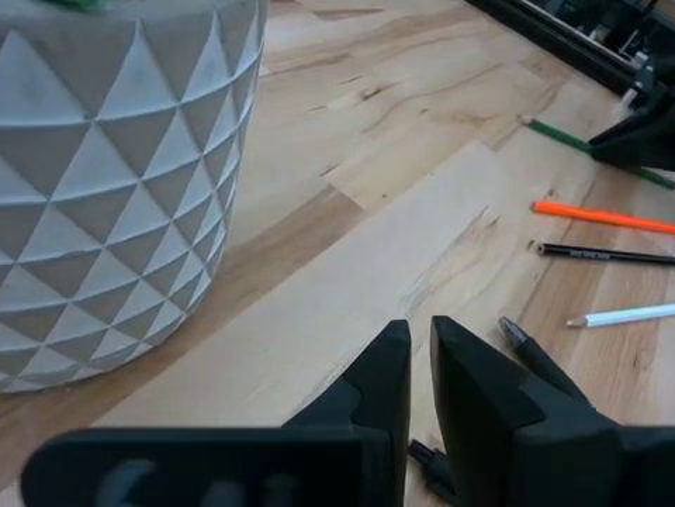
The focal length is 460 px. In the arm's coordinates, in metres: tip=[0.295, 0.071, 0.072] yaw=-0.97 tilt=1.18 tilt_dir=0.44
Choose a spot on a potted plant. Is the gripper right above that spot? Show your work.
Potted plant: pixel (78, 169)
Going straight down, the gripper lands at: (322, 461)
Error right in the image ≈ -0.077 m
Error up in the image ≈ 0.009 m
Image right, in the arm's axes = (cos(yaw), sin(yaw)) = (cos(-0.97), sin(-0.97)) = (0.565, -0.825)
Image up, in the arm's axes = (-sin(yaw), cos(yaw)) = (0.825, 0.565)
Move = error right × image right + error up × image up = -0.077 × (0.565, -0.825) + 0.009 × (0.825, 0.565) = (-0.036, 0.069) m
New position = tip + move = (0.295, 0.071) + (-0.036, 0.069) = (0.259, 0.140) m
Length of the move = √((-0.036)² + 0.069²) = 0.078 m
Lined up (within 0.02 m)? 0.078 ≥ 0.02, so no
